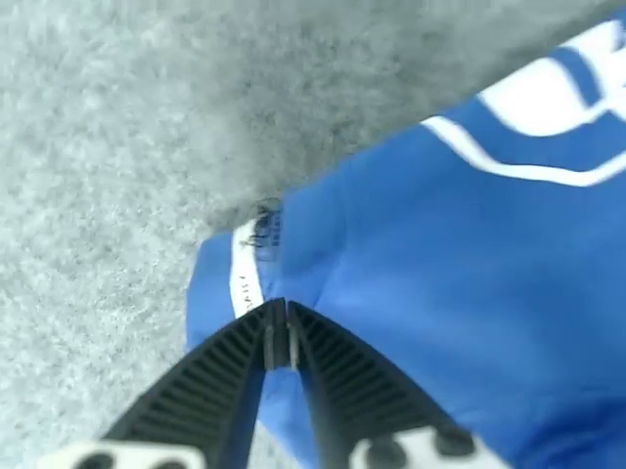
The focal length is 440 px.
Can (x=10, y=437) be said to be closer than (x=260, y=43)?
No

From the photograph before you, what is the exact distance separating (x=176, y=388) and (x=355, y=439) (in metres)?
0.039

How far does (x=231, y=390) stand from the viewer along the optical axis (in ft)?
0.308

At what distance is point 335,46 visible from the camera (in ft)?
0.486

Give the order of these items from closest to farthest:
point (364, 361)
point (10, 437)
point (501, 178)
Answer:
point (364, 361) < point (501, 178) < point (10, 437)

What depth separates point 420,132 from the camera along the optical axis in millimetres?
154

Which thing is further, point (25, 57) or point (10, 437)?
point (10, 437)

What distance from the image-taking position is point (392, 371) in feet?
0.319

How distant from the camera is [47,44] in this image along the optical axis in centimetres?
15.4

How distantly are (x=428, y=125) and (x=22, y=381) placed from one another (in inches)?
7.95

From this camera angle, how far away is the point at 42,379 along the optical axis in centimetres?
19.4

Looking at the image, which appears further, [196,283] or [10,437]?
[10,437]

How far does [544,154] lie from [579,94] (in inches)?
0.93

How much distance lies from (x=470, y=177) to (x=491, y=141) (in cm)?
1.3

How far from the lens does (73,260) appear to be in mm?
176

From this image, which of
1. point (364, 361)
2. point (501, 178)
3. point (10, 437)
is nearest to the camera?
point (364, 361)

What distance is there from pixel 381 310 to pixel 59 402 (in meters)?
0.150

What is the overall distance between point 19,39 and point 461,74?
154 mm

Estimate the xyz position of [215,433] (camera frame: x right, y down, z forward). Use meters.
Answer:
(-0.018, 0.036, 0.081)

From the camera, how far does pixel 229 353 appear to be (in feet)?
0.350

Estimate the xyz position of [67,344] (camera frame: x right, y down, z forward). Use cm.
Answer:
(-10.3, 4.6, 18.8)

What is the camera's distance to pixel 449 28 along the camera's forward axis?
0.474 feet

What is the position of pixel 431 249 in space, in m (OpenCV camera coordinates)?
(0.042, 0.005, 0.152)
